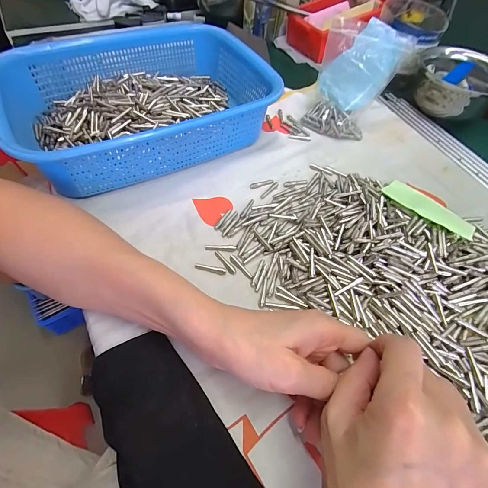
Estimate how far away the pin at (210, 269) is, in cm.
27.5
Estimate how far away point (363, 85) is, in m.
0.36
